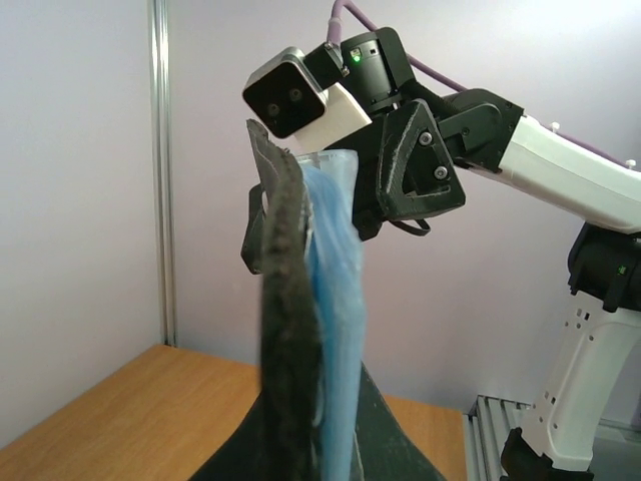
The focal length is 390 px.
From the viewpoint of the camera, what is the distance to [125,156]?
78.9cm

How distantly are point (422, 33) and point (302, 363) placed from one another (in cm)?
74.7

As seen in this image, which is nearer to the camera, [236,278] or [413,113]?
[413,113]

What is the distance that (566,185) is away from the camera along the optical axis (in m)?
0.346

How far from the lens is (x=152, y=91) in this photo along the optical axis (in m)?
0.833

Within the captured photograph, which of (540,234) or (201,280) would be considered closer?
(540,234)

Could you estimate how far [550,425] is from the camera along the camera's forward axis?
17.20 inches

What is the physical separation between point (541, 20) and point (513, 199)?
11.52 inches

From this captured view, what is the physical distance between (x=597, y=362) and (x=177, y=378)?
28.73 inches

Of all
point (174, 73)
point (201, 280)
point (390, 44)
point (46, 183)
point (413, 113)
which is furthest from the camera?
point (201, 280)

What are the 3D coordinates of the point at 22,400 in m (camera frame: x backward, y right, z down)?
(-0.642, -0.487, 0.269)

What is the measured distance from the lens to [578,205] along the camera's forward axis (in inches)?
14.06

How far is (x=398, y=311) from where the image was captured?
0.804m

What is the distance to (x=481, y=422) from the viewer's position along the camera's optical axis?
2.379 ft

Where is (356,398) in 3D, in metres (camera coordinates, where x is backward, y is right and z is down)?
(-0.070, 0.007, 0.029)

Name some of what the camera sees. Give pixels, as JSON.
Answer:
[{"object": "holder", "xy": [301, 331]}]

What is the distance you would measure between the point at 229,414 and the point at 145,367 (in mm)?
256

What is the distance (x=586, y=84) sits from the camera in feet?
2.071
